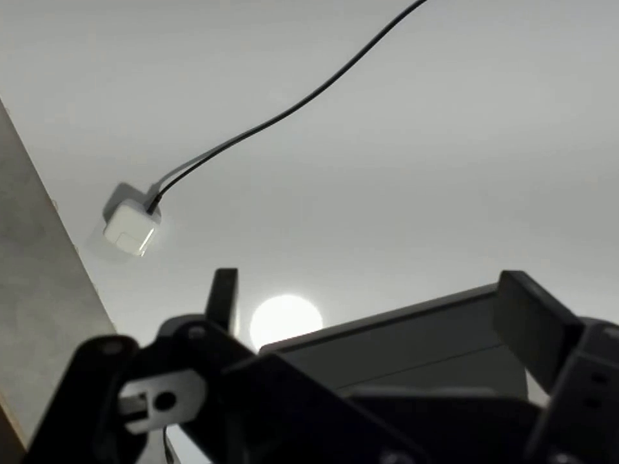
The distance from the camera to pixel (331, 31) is 46 cm.
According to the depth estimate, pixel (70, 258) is 50 cm from the camera.
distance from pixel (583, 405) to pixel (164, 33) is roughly 46 cm
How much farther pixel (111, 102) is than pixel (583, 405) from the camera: 37 cm.
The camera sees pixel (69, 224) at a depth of 49 cm.
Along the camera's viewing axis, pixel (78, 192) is 48 cm out.
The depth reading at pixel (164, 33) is 44 cm.
